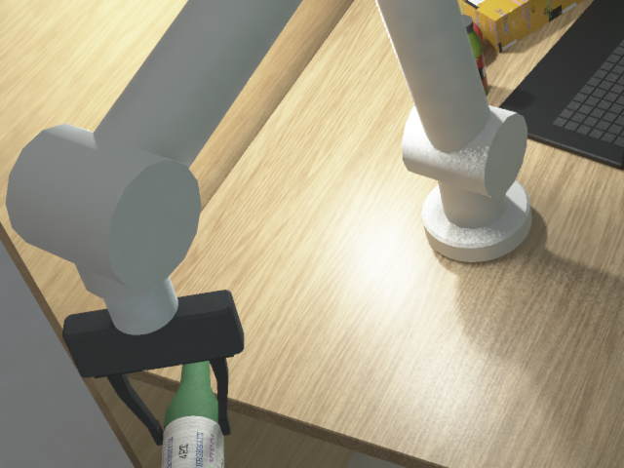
What depth would a depth sensor at the camera report for the bottle @ (x=193, y=422)?
~3.8ft.
Say the depth of pixel (x=516, y=189).
~5.2ft.
Would you say pixel (x=499, y=97) lies more than 4.3ft from where the camera is? Reply YES or NO.
YES.
How far from pixel (x=118, y=400) is the bottle @ (x=193, y=422)?
~1.8ft.
What depth would a depth sensor at the camera report for pixel (x=526, y=212)?
~5.1ft.
Estimate the real-world distance between pixel (x=526, y=212) and pixel (x=444, y=91).
~0.9ft.
Can you measure pixel (x=516, y=189) to pixel (x=497, y=50)?
~1.1ft.
distance from camera to pixel (x=497, y=50)?
~6.0ft.
